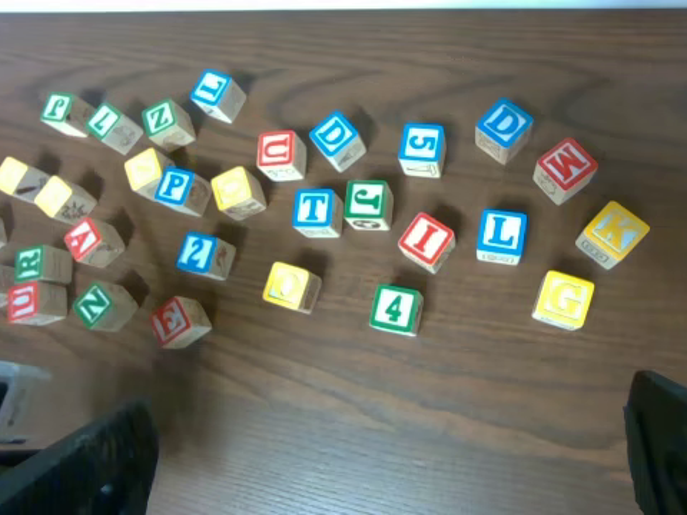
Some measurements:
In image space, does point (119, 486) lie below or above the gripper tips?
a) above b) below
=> b
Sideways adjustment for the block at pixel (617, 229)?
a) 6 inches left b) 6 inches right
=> b
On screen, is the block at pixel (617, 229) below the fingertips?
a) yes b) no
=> b
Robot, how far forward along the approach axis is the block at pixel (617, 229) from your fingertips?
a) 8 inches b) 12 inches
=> a
